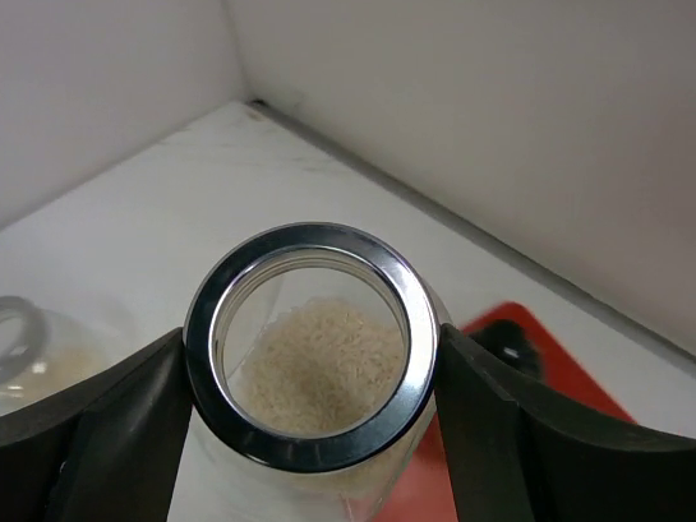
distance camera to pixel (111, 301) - 19.0 inches
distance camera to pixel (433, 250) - 19.6 inches
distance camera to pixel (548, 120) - 15.4 inches
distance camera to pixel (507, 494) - 3.4 inches
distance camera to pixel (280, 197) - 22.3 inches
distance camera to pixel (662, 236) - 14.8 inches
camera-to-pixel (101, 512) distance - 3.3 inches
